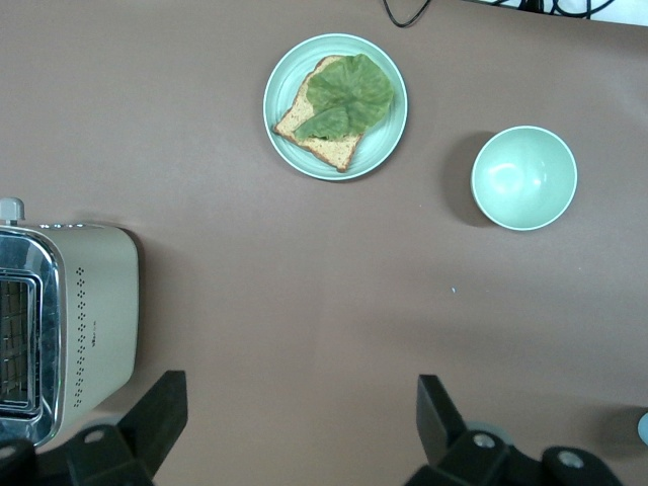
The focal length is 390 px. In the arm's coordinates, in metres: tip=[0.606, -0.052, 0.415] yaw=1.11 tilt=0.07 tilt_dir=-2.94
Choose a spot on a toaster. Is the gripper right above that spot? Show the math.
Toaster: pixel (68, 275)
Going straight down, the gripper lands at: (332, 279)
Gap right in the image ≈ -0.287 m
Gap up in the image ≈ 0.027 m
Image right, in the arm's axes = (cos(yaw), sin(yaw)) = (cos(1.11), sin(1.11)) = (0.445, 0.896)
Image up, in the arm's axes = (-sin(yaw), cos(yaw)) = (-0.896, 0.445)
Move = gap right × image right + gap up × image up = -0.287 × (0.445, 0.896) + 0.027 × (-0.896, 0.445) = (-0.152, -0.245) m
Goal = tip + move = (0.606, -0.052) + (-0.152, -0.245) = (0.454, -0.297) m
Distance to move = √((-0.152)² + (-0.245)²) = 0.288 m
Lined up (within 0.02 m)? 0.288 ≥ 0.02, so no
